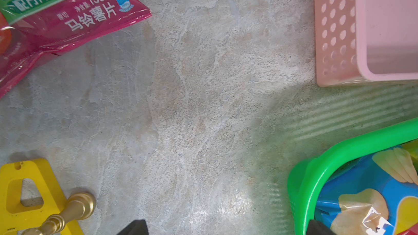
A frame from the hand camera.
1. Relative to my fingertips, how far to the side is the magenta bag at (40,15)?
The side offset from the fingertips to the magenta bag at (40,15) works out to 16.0 cm left.
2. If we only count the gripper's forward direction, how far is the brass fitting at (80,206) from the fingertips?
Depth-wise, along the approach, the brass fitting at (80,206) lies in front of the fingers by 7.3 cm.
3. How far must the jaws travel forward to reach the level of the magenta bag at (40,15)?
Counting only the direction the gripper points, the magenta bag at (40,15) is ahead of the jaw tips by 11.0 cm.
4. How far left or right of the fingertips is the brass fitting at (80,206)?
Compared with the fingertips, the brass fitting at (80,206) sits off to the side by 16.6 cm left.
